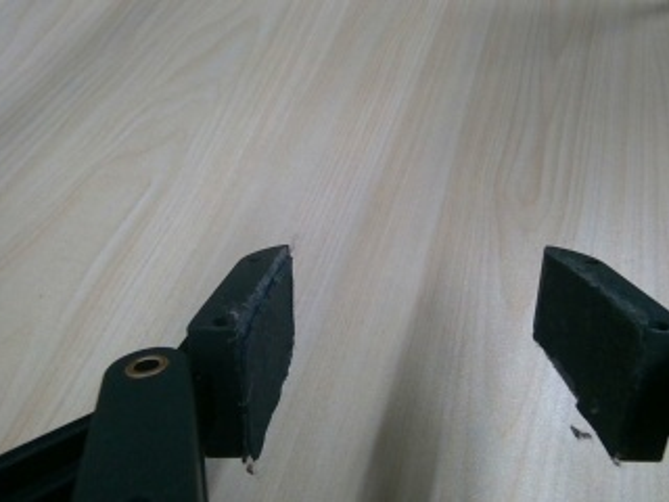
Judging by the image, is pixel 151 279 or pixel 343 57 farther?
pixel 343 57

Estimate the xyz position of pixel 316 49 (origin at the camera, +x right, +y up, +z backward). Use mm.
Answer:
(-9, 109, -247)

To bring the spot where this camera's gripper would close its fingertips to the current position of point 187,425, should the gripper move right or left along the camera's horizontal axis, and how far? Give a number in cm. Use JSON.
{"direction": "left", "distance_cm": 3.8}

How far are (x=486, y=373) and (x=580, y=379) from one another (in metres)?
0.07

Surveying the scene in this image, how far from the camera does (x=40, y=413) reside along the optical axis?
0.16 metres

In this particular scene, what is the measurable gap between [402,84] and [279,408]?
0.17 m

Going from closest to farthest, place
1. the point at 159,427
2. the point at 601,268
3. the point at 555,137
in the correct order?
1. the point at 159,427
2. the point at 601,268
3. the point at 555,137

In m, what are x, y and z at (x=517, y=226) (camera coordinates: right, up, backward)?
(0.075, 0.010, -0.180)

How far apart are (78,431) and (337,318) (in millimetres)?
105

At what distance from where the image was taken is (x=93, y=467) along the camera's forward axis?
0.05 metres

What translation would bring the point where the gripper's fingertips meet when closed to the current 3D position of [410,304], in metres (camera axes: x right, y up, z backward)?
(0.008, -0.012, -0.054)

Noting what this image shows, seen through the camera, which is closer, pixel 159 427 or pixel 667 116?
pixel 159 427

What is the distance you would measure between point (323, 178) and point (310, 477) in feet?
0.39

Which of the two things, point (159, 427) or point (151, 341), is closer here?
point (159, 427)

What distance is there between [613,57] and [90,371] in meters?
0.28

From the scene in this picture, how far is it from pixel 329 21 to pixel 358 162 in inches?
4.25

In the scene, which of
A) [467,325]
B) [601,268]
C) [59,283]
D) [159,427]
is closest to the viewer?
[159,427]

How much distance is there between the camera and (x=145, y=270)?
18.1 centimetres

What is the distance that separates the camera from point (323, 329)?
0.16m

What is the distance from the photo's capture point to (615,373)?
0.240 feet

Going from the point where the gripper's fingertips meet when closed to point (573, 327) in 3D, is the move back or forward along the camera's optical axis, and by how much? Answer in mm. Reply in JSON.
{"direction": "back", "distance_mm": 26}

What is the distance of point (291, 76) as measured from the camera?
23.7 centimetres

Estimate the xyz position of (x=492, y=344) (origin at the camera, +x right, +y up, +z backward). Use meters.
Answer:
(0.056, -0.033, -0.156)

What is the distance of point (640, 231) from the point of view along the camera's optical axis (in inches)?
6.88

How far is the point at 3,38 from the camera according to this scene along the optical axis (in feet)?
0.87

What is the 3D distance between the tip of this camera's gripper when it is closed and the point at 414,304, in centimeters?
5.6

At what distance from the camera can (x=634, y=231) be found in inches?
6.89
